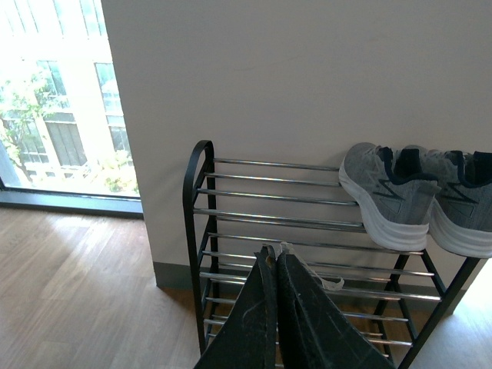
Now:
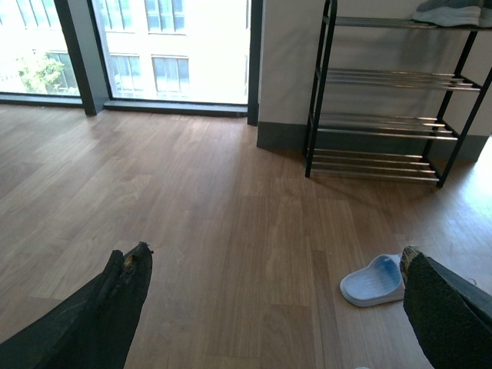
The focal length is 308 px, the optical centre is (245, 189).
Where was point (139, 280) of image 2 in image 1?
on the gripper
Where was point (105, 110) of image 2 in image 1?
hidden
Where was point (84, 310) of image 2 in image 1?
on the gripper
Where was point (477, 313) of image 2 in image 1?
on the gripper
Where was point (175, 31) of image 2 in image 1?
hidden
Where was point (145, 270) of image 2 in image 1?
on the gripper
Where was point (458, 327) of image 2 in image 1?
on the gripper
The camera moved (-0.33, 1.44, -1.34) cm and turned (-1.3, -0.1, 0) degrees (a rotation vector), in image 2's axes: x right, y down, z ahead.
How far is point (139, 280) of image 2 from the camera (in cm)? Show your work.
In image 1: it moves with the camera, so can't triangulate
Depth by eye ≈ 8.8 cm
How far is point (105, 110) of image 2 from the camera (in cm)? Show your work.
In image 1: hidden, so can't triangulate
Depth by eye ≈ 164.1 cm
